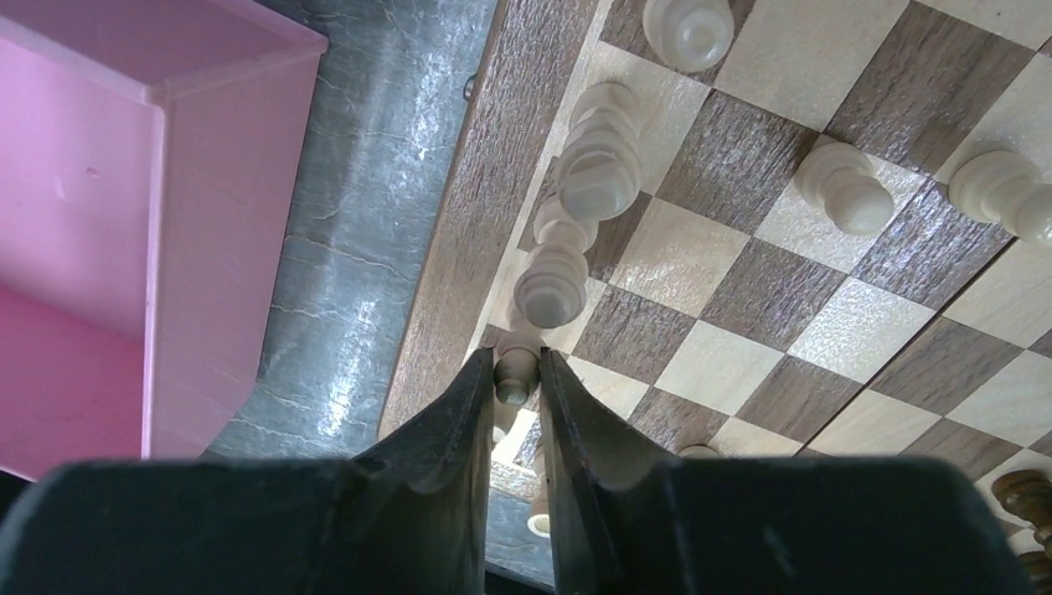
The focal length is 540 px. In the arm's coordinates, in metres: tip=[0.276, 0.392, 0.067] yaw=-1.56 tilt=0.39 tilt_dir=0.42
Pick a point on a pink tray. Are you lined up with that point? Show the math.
Pink tray: at (159, 87)
Spot straight below the gripper: (516, 361)
Offset right in the image ~ -0.064 m
Offset up in the image ~ 0.075 m
Image right, in the arm's axes = (cos(yaw), sin(yaw)) = (cos(-1.56), sin(-1.56)) = (0.011, -1.000)
Image up, in the arm's axes = (-sin(yaw), cos(yaw)) = (1.000, 0.011)
Move = offset right * image right + offset up * image up = -0.064 * (0.011, -1.000) + 0.075 * (1.000, 0.011) = (0.074, 0.065) m
New position = tip + move = (0.276, 0.392) + (0.074, 0.065) = (0.350, 0.457) m
Distance to move = sqrt(0.074**2 + 0.065**2) = 0.098 m
Lined up (within 0.02 m)? 0.098 >= 0.02, so no
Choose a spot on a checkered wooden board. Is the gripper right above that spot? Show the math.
Checkered wooden board: at (775, 335)
Spot straight below the gripper: (516, 361)
Offset right in the image ~ 0.076 m
Offset up in the image ~ -0.002 m
Image right, in the arm's axes = (cos(yaw), sin(yaw)) = (cos(-1.56), sin(-1.56)) = (0.011, -1.000)
Image up, in the arm's axes = (-sin(yaw), cos(yaw)) = (1.000, 0.011)
Move = offset right * image right + offset up * image up = 0.076 * (0.011, -1.000) + (-0.002) * (1.000, 0.011) = (-0.001, -0.076) m
New position = tip + move = (0.276, 0.392) + (-0.001, -0.076) = (0.275, 0.316) m
Distance to move = sqrt((-0.001)**2 + (-0.076)**2) = 0.076 m
Lined up (within 0.02 m)? 0.076 >= 0.02, so no
